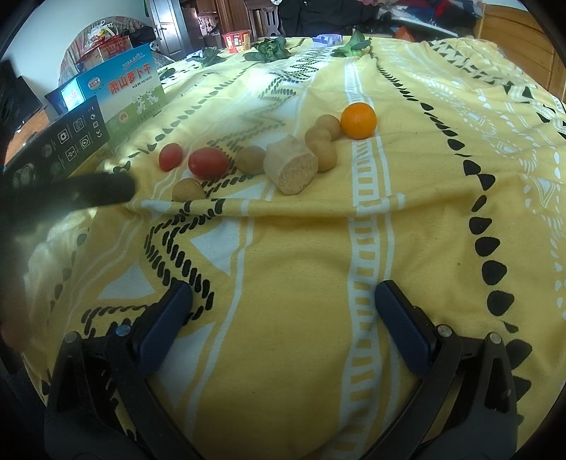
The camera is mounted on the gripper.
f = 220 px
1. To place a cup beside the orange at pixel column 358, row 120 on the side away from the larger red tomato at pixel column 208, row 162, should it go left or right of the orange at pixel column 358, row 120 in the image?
right
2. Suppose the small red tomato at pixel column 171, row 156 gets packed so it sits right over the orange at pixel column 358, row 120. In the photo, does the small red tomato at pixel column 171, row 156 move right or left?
right
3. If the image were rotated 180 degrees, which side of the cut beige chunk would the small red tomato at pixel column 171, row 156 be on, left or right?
right
